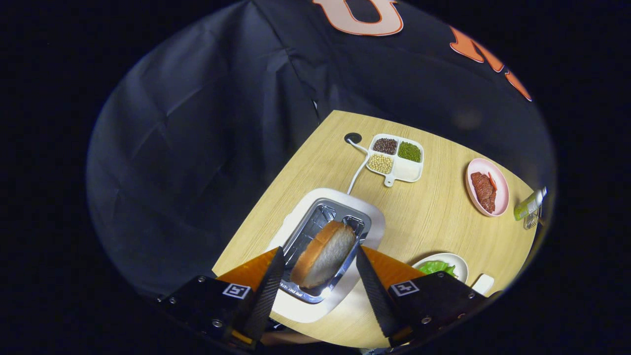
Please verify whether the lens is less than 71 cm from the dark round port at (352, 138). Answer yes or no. yes
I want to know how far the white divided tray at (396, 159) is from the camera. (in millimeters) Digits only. 400
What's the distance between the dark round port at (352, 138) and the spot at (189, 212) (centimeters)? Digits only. 77.6
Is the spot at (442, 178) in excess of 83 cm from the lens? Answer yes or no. no
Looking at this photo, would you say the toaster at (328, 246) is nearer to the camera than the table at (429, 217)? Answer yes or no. yes
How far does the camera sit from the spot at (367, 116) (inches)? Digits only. 21.9
